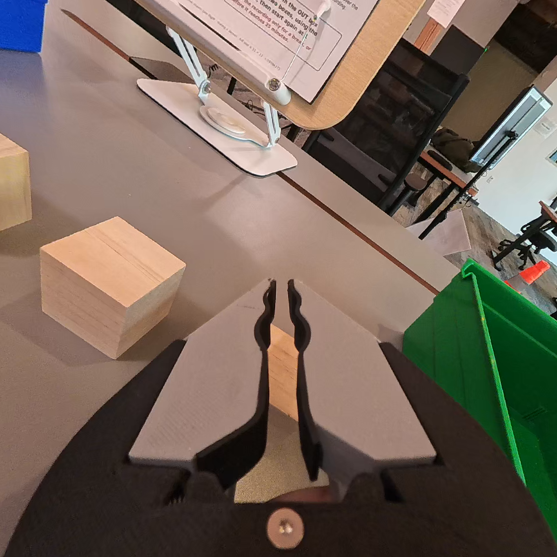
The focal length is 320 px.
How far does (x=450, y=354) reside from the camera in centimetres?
23.0

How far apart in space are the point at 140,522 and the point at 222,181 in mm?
389

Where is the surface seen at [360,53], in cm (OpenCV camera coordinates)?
(8.5, -23.0, 35.3)

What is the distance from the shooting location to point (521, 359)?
321 mm

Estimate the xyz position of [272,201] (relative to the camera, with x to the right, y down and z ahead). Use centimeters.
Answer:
(-0.8, -9.8, 42.9)

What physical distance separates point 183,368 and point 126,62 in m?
0.59

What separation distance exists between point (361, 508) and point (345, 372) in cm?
3.6

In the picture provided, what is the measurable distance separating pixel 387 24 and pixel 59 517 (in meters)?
0.44

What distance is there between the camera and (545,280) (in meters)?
4.67

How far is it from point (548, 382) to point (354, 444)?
381mm

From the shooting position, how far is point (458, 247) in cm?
215.2

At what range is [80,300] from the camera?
0.17 metres

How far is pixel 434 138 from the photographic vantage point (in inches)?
95.05

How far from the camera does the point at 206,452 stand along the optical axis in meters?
0.06

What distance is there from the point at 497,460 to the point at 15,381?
20.0 centimetres

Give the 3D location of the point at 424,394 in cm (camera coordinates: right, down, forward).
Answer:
(3.6, 2.9, 7.5)

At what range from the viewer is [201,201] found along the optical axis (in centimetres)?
34.9

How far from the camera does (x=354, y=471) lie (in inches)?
2.44
